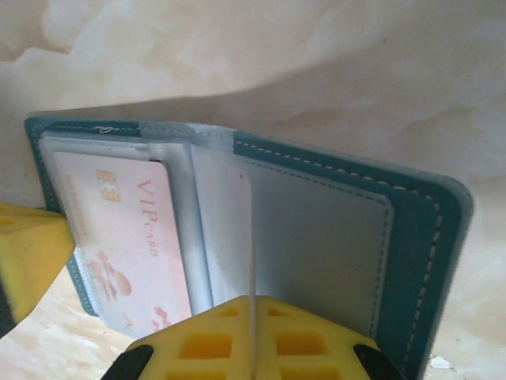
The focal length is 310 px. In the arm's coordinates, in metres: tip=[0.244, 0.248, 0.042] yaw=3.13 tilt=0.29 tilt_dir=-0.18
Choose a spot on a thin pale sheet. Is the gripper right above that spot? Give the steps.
Thin pale sheet: pixel (251, 237)
Going straight down, the gripper lands at: (264, 286)
Error right in the picture ≈ -0.004 m
Error up in the picture ≈ 0.017 m
Picture right, in the arm's axes = (cos(yaw), sin(yaw)) = (cos(3.13), sin(3.13)) = (-1.000, 0.012)
Picture up, in the arm's axes = (-sin(yaw), cos(yaw)) = (-0.012, -1.000)
Move = error right × picture right + error up × picture up = -0.004 × (-1.000, 0.012) + 0.017 × (-0.012, -1.000) = (0.004, -0.017) m
New position = tip + move = (0.244, 0.248) + (0.004, -0.017) = (0.248, 0.231) m
Distance to move = √(0.004² + (-0.017)²) = 0.017 m
Lined up (within 0.02 m)? 0.017 < 0.02, so yes
